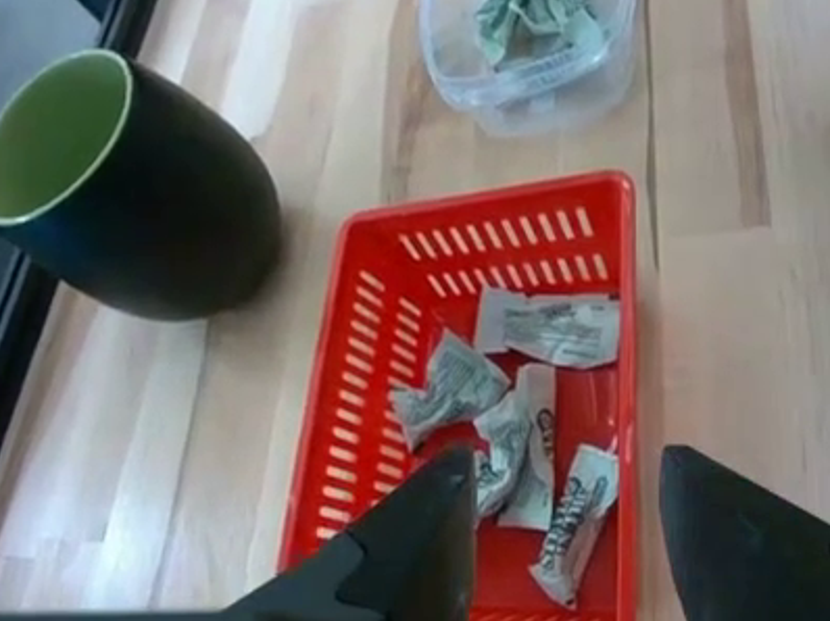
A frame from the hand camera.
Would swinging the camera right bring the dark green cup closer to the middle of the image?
No.
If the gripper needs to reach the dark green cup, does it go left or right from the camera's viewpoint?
Left.
